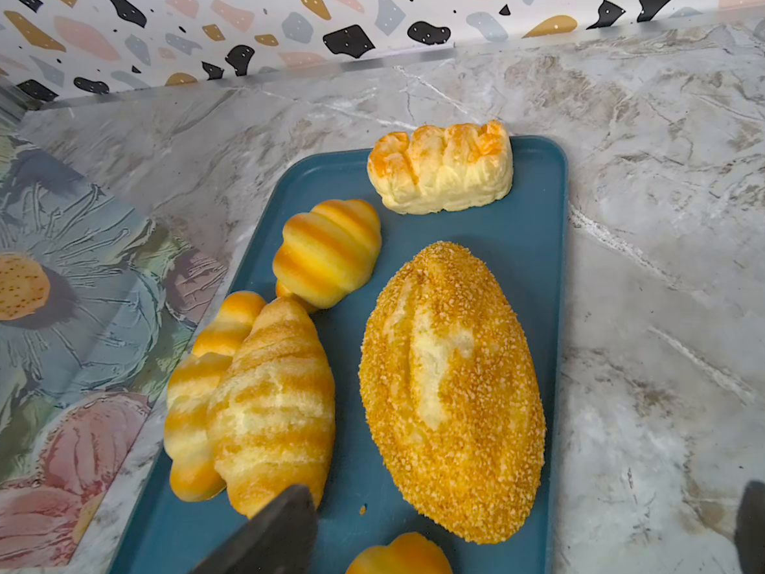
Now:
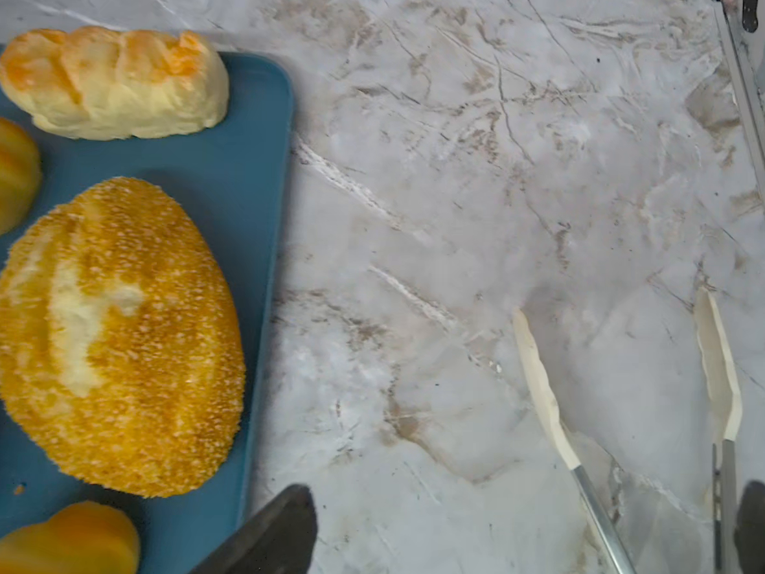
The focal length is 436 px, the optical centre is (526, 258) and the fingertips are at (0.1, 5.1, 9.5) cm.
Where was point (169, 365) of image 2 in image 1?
[496, 408]
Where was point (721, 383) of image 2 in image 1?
out of view
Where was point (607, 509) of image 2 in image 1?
out of view
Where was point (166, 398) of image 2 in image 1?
[493, 441]
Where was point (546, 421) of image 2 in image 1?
out of view
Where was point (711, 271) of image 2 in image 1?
out of view
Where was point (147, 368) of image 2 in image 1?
[481, 409]
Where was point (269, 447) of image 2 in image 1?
[563, 510]
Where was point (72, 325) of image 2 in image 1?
[428, 363]
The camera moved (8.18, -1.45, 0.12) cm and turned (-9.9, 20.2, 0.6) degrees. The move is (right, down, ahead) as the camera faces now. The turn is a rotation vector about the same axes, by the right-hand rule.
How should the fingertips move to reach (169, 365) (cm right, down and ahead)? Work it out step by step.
In image 1: (496, 408)
Lens distortion: small
With the camera's turn undone = (496, 408) rotated by (9.9, -20.2, -0.6) degrees = (337, 338)
Shift in x = 337 - 169 = 168 px
Pixels from centre = 337 - 526 = -189 px
Depth = (focal length * move right - pixels from centre * move ahead) / shift = (436 * 8.18 - (-189) * 0.12) / 168 = (3566.48 - (-22.68)) / 168 = 3589.16 / 168 = 21.4 cm
Right of the camera ≈ -17.6 cm
Down from the camera ≈ 4.9 cm
From the fingertips = (right, down, depth) - fingertips = (-17.6, 4.9, 21.4) - (0.1, 5.1, 9.5) = (-17.7, -0.2, 11.9) cm
Would closing now pinch that exact spot? no
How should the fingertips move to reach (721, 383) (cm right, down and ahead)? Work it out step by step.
In image 1: out of view, so can't triangulate
Depth ≈ 26.7 cm
Right of the camera ≈ 12.0 cm
Down from the camera ≈ 7.1 cm
From the fingertips = (right, down, depth) - fingertips = (12.0, 7.1, 26.7) - (0.1, 5.1, 9.5) = (11.9, 2.0, 17.2) cm
Would closing now pinch that exact spot? no
